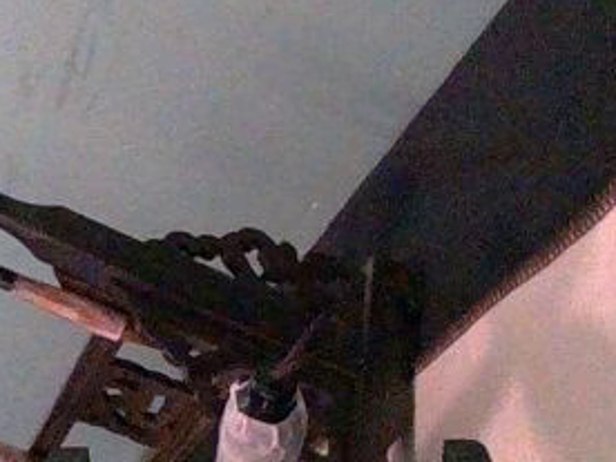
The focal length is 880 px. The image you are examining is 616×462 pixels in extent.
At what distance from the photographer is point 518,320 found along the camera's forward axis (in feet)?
0.85

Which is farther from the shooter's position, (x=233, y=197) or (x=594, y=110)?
(x=233, y=197)

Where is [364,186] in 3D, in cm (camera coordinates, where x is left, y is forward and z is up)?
(-2.8, 45.5, 2.3)

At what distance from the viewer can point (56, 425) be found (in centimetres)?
35.3

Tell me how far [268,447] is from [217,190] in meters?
0.34

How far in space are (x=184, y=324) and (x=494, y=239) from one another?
10.7 centimetres

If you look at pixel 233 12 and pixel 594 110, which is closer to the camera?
pixel 594 110

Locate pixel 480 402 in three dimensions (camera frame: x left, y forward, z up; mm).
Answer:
(-49, 261, -49)

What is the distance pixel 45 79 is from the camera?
440 mm

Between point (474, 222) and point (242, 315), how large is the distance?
93 millimetres

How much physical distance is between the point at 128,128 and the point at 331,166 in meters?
0.11

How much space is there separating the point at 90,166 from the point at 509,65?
24.3 cm

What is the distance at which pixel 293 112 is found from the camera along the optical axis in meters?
0.44

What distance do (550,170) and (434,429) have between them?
0.293 feet

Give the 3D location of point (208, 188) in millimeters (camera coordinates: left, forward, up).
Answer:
(56, 484, 24)

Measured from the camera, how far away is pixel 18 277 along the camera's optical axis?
0.28 meters

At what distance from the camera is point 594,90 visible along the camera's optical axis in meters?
0.28

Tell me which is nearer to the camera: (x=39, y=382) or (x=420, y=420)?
(x=420, y=420)

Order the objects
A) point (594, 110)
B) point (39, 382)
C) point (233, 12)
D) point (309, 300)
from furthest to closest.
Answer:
point (39, 382), point (233, 12), point (309, 300), point (594, 110)

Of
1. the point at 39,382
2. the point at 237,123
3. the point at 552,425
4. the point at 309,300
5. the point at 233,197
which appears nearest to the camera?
the point at 552,425

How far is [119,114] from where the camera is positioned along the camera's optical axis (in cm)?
45.3

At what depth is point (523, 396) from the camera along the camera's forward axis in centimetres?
24.2

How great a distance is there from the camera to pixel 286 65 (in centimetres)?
41.7
